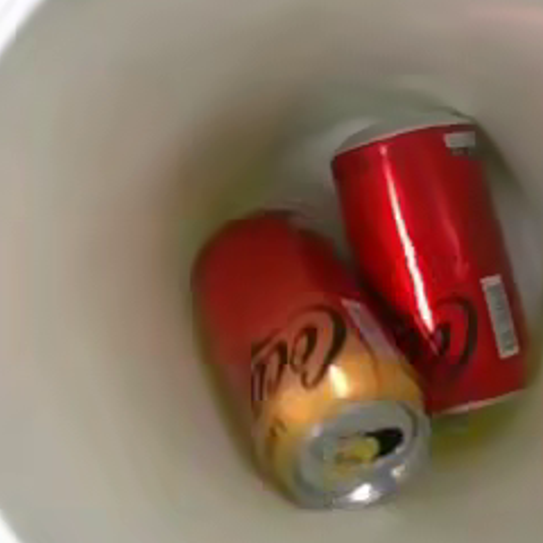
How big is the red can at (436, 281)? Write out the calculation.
Physical span ≈ 11.5 cm
Opposite edges: (399, 128), (468, 407)
Span in pixels = √((468 - 399)² + (407 - 128)²) = 287 px
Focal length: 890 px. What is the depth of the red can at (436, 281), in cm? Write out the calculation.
Distance = focal length × physical span / span in pixels = 890 × 11.5 / 287 = 35.7 cm
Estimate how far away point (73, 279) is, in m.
0.29
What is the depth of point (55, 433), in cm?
25.6
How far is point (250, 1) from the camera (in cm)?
27.8
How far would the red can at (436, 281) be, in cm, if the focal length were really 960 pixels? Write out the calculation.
Distance = focal length × physical span / span in pixels = 960 × 11.5 / 287 = 38.5 cm
